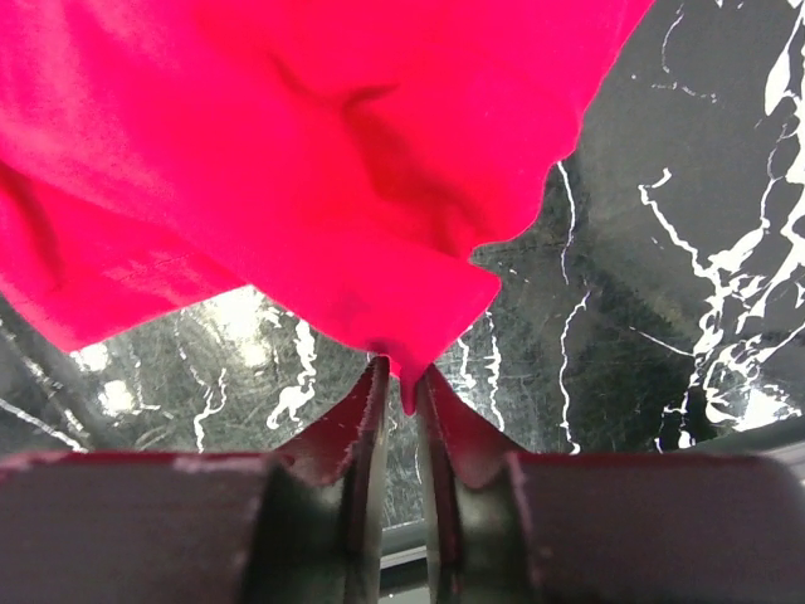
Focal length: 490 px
1. How far is the red cloth at [320, 151] in front of your fingers, counting only the direction they point (centimeters)?
Roughly 3.4 centimeters ahead of the tips.
2. Q: lateral offset of the red cloth at [320, 151] from the end effector's fingertips. Report lengths in centimeters.
About 2.1 centimeters left.
